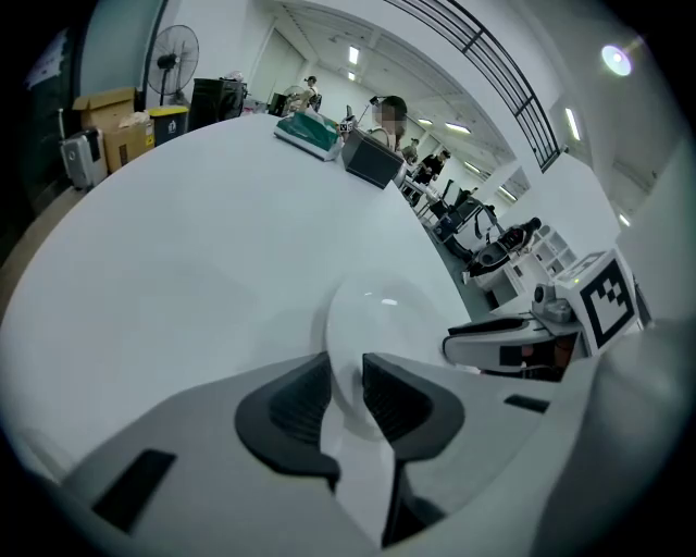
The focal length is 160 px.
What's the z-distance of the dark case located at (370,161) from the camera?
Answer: About 362 mm
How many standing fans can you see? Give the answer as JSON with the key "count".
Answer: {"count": 1}
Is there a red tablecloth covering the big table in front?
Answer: No, it's bare white.
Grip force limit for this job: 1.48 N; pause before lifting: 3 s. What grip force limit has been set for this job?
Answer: 1.48 N
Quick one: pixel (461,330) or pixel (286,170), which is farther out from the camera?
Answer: Pixel (286,170)
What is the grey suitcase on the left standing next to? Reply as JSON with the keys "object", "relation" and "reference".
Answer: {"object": "grey suitcase", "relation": "next to", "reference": "cardboard boxes"}
